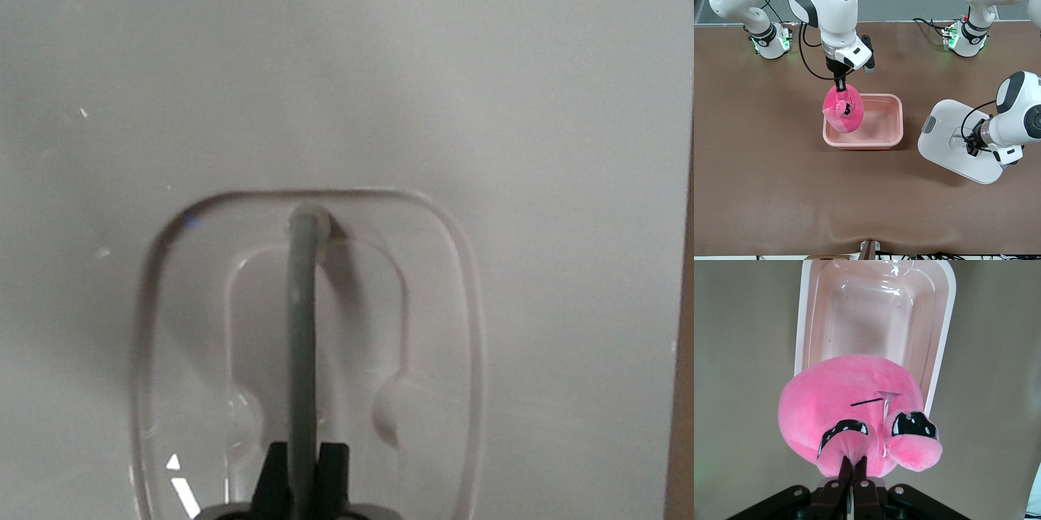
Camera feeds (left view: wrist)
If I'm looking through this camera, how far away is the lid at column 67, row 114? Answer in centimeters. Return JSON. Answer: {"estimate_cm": 15}
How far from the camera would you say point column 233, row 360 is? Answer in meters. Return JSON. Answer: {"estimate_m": 0.16}
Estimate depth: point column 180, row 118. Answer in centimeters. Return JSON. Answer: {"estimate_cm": 15}
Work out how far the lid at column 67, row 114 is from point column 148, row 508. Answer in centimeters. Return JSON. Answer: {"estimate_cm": 11}
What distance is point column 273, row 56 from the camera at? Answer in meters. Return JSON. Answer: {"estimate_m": 0.15}
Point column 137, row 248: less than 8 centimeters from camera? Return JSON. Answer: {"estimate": false}
